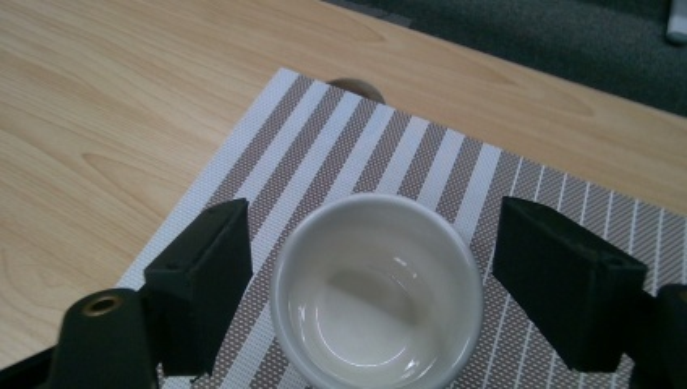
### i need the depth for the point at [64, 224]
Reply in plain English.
Close to 7.3 inches.

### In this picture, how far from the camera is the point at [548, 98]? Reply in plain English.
Estimated at 8.8 inches.

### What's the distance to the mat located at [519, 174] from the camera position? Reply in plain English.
7.9 inches, roughly.

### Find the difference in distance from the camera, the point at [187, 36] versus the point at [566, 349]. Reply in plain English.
About 6.9 inches further away.

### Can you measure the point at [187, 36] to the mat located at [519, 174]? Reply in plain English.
That's roughly 9.4 inches.

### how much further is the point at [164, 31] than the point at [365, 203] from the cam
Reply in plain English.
Around 5.7 inches, I think.

